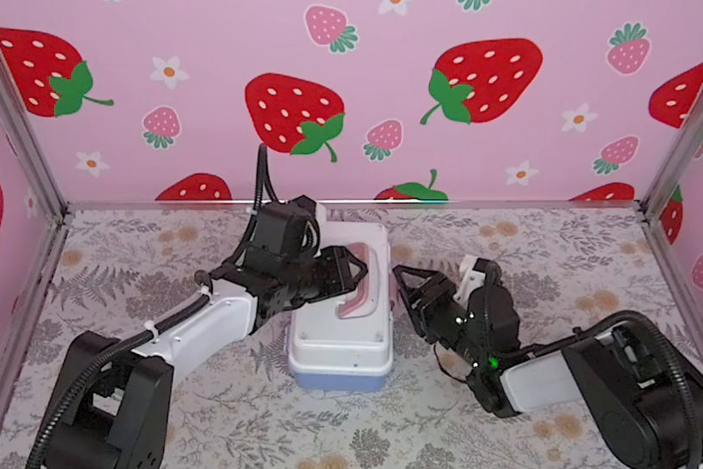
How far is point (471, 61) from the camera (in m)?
1.043
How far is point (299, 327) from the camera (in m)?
0.906
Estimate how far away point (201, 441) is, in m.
0.935
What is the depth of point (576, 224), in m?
1.214
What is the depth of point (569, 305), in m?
1.093
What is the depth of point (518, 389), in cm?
75.7
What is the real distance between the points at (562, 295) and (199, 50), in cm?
75.0
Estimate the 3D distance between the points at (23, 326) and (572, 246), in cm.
101.6
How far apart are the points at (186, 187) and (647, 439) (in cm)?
95.4
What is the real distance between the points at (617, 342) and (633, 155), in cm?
69.9
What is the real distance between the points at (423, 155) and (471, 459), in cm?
56.1
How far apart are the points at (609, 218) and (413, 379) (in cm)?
54.9
